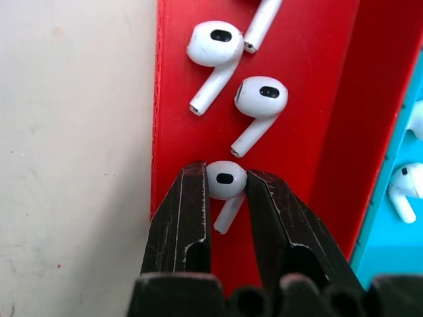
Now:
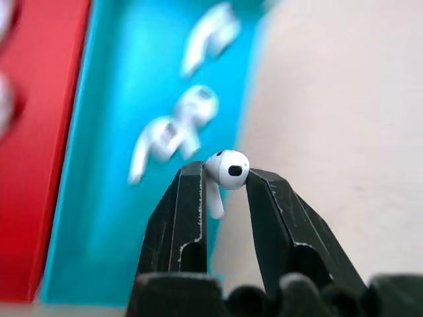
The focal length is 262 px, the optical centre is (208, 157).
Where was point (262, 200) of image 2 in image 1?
on the gripper
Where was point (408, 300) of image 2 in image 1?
on the gripper
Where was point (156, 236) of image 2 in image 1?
on the gripper
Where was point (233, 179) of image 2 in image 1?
moved
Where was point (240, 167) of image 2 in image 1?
moved
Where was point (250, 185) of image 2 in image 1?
on the gripper
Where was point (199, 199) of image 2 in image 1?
on the gripper
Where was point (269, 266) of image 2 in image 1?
on the gripper
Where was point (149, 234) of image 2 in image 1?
on the gripper
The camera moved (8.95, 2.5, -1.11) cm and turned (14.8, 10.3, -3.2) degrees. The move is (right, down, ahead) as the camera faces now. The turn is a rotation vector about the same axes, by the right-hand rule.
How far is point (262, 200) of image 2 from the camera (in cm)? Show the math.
Same point in image 1: it moves with the camera, so can't triangulate
Depth by eye: about 8.0 cm
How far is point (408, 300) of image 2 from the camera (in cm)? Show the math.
Same point in image 1: it moves with the camera, so can't triangulate
Depth by eye: about 4.5 cm
